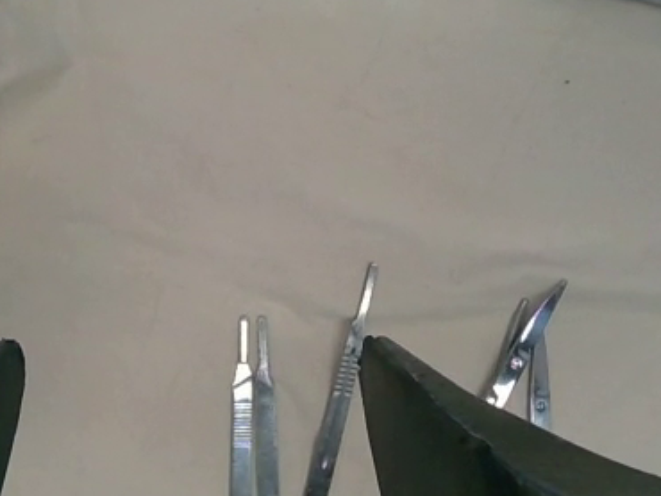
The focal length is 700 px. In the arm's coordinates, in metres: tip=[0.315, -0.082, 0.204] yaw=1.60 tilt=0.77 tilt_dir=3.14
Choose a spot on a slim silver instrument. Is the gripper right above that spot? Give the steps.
Slim silver instrument: pixel (329, 439)
Where the gripper would land: (197, 253)
Gap right in the picture ≈ 0.065 m
Gap up in the picture ≈ -0.093 m
Picture right, in the arm's axes = (cos(yaw), sin(yaw)) = (cos(1.60), sin(1.60)) = (-0.029, 1.000)
Picture up, in the arm's axes = (-sin(yaw), cos(yaw)) = (-1.000, -0.029)
Move = gap right * picture right + gap up * picture up = 0.065 * (-0.029, 1.000) + (-0.093) * (-1.000, -0.029) = (0.091, 0.068) m
Target = tip + move = (0.315, -0.082) + (0.091, 0.068) = (0.406, -0.014) m
Distance to move = sqrt(0.091^2 + 0.068^2) = 0.114 m
Lined up (within 0.02 m)? 0.114 >= 0.02, so no
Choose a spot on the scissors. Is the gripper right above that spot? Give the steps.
Scissors: pixel (524, 347)
Where the gripper would land: (197, 253)
Gap right in the picture ≈ 0.163 m
Gap up in the picture ≈ -0.047 m
Picture right, in the arm's axes = (cos(yaw), sin(yaw)) = (cos(1.60), sin(1.60)) = (-0.029, 1.000)
Picture up, in the arm's axes = (-sin(yaw), cos(yaw)) = (-1.000, -0.029)
Move = gap right * picture right + gap up * picture up = 0.163 * (-0.029, 1.000) + (-0.047) * (-1.000, -0.029) = (0.042, 0.164) m
Target = tip + move = (0.315, -0.082) + (0.042, 0.164) = (0.357, 0.082) m
Distance to move = sqrt(0.042^2 + 0.164^2) = 0.169 m
Lined up (within 0.02 m)? 0.169 >= 0.02, so no
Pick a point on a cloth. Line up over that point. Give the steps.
Cloth: pixel (249, 82)
Where the gripper would land: (197, 253)
Gap right in the picture ≈ 0.024 m
Gap up in the picture ≈ 0.081 m
Picture right, in the arm's axes = (cos(yaw), sin(yaw)) = (cos(1.60), sin(1.60)) = (-0.029, 1.000)
Picture up, in the arm's axes = (-sin(yaw), cos(yaw)) = (-1.000, -0.029)
Move = gap right * picture right + gap up * picture up = 0.024 * (-0.029, 1.000) + 0.081 * (-1.000, -0.029) = (-0.082, 0.022) m
Target = tip + move = (0.315, -0.082) + (-0.082, 0.022) = (0.233, -0.060) m
Distance to move = sqrt((-0.082)^2 + 0.022^2) = 0.085 m
Lined up before moving (within 0.02 m)? 0.085 >= 0.02, so no
